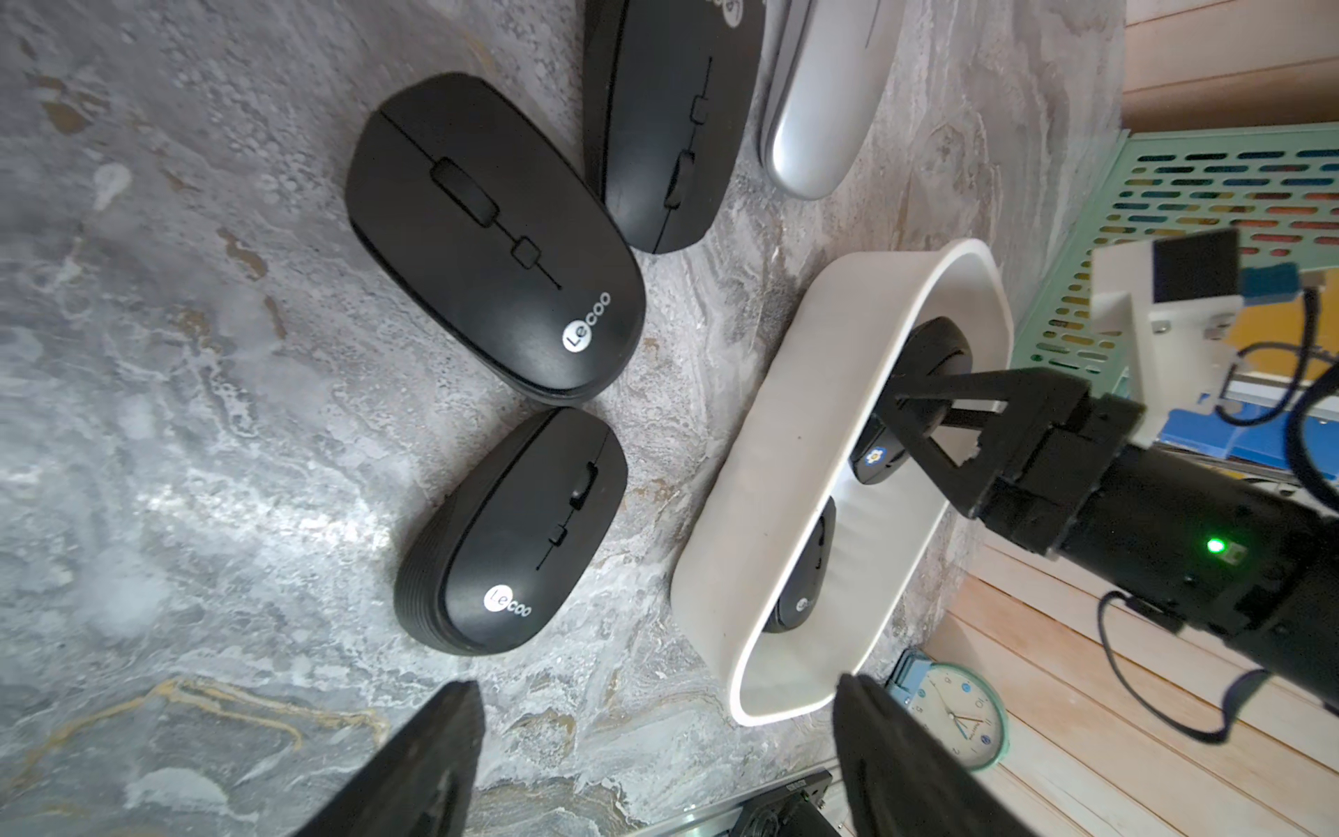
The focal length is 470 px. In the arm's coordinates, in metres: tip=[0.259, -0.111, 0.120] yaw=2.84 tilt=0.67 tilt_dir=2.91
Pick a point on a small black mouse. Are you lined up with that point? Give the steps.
Small black mouse: pixel (504, 547)
Going straight down, the gripper lands at: (501, 503)
Gap right in the picture: about -0.002 m
Gap up in the picture: about -0.013 m
Picture right, in the arm's axes = (cos(yaw), sin(yaw)) = (cos(2.84), sin(2.84)) = (-0.955, 0.297)
Picture up, in the arm's axes = (-sin(yaw), cos(yaw)) = (-0.297, -0.955)
Move = gap right * picture right + gap up * picture up = -0.002 * (-0.955, 0.297) + (-0.013) * (-0.297, -0.955) = (0.006, 0.012) m
Goal = tip + move = (0.259, -0.111) + (0.006, 0.012) = (0.265, -0.099) m
Distance to move = sqrt(0.006^2 + 0.012^2) = 0.013 m
Lined up (within 0.02 m)? 0.013 < 0.02, so yes
